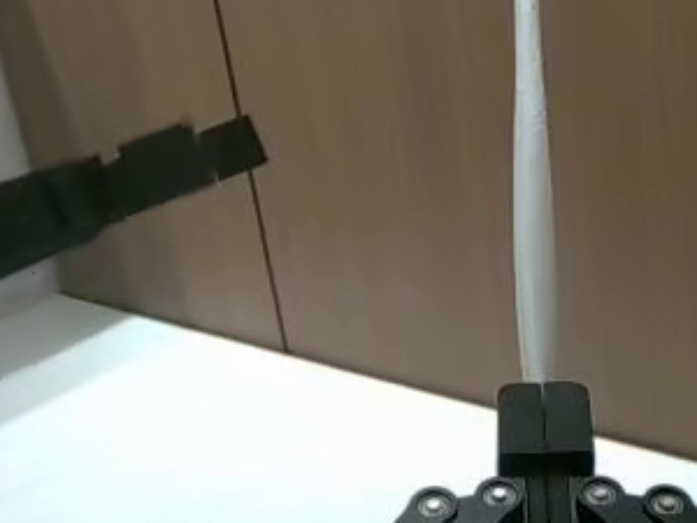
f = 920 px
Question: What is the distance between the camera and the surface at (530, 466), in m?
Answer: approx. 0.154 metres

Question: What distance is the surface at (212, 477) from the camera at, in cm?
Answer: approx. 63.4 centimetres

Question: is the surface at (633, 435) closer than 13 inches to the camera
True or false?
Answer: false

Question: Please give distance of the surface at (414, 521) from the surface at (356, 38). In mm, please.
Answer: approx. 506 millimetres

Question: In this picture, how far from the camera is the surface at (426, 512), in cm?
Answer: approx. 14.5 centimetres

